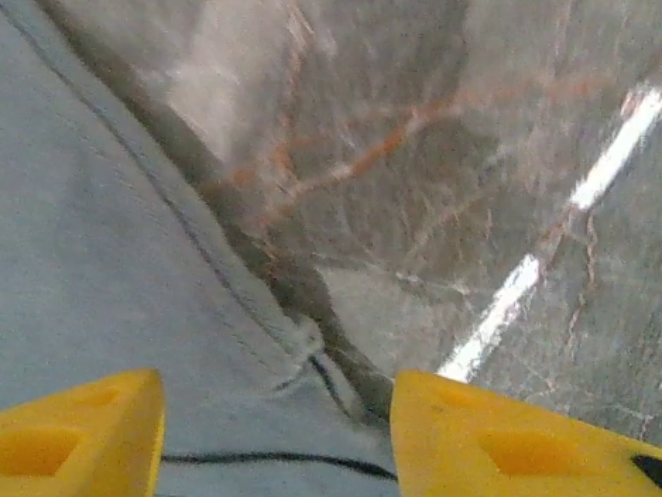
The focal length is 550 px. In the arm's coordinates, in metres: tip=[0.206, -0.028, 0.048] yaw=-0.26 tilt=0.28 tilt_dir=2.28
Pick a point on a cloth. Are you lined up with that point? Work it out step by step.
Cloth: at (19, 252)
Going straight down, the gripper lands at: (313, 297)
Error right in the picture: about -0.075 m
Error up in the picture: about 0.005 m
Picture right, in the arm's axes = (cos(yaw), sin(yaw)) = (cos(-0.26), sin(-0.26)) = (0.966, -0.257)
Picture up, in the arm's axes = (-sin(yaw), cos(yaw)) = (0.257, 0.966)
Move = error right * picture right + error up * picture up = -0.075 * (0.966, -0.257) + 0.005 * (0.257, 0.966) = (-0.071, 0.024) m
Target = tip + move = (0.206, -0.028) + (-0.071, 0.024) = (0.135, -0.004) m
Length of the move = sqrt((-0.071)^2 + 0.024^2) = 0.075 m
Lined up (within 0.02 m)? 0.075 >= 0.02, so no
